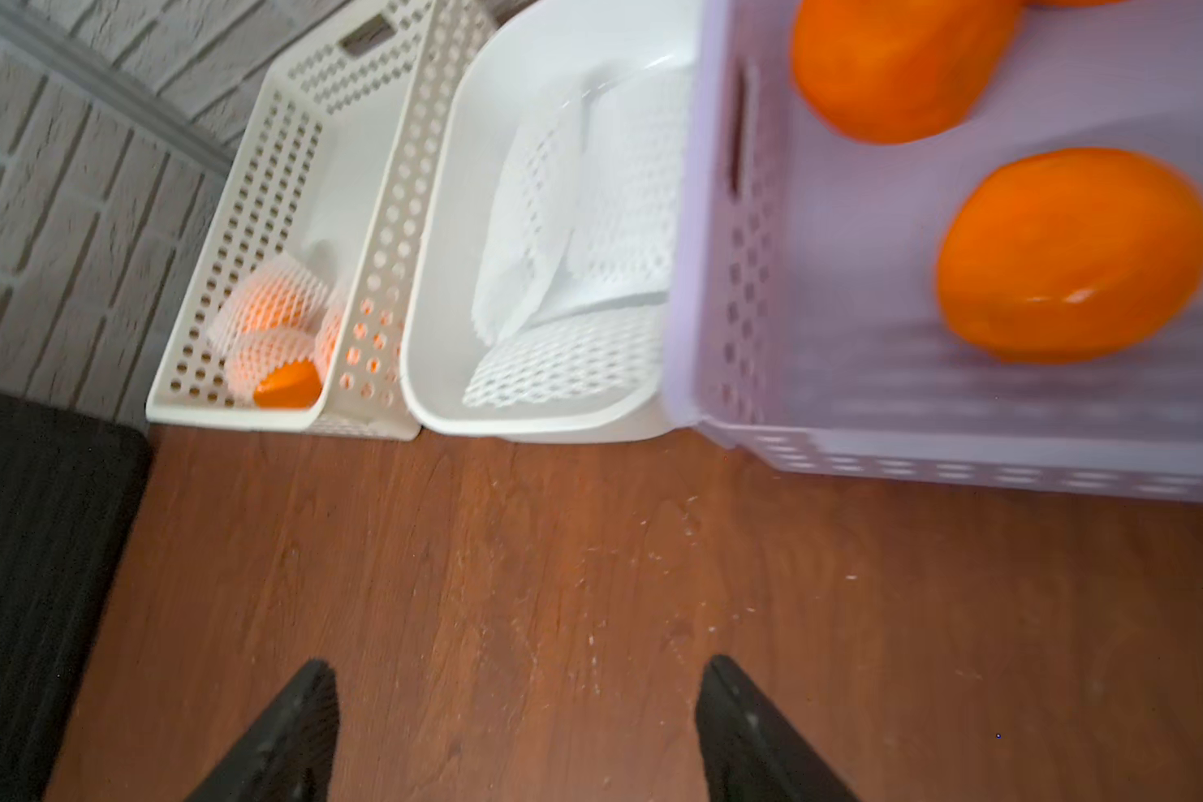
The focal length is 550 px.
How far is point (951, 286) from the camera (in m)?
0.176
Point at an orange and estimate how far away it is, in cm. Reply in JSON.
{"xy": [1074, 260], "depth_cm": 15.3}
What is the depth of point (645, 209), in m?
0.267
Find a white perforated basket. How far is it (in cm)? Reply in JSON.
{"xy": [327, 190], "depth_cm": 53.2}
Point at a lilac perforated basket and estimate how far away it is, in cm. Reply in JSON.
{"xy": [819, 369], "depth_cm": 22.3}
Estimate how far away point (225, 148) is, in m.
0.766
